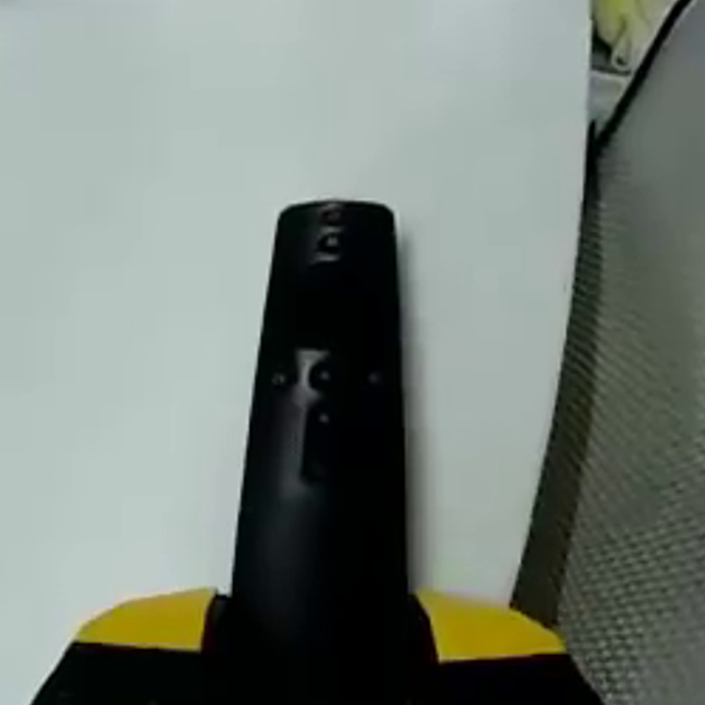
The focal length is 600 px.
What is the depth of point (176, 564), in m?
0.129
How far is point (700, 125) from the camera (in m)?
0.165
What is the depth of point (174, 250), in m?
0.197
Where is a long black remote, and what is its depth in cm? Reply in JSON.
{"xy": [315, 621], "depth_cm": 9.8}
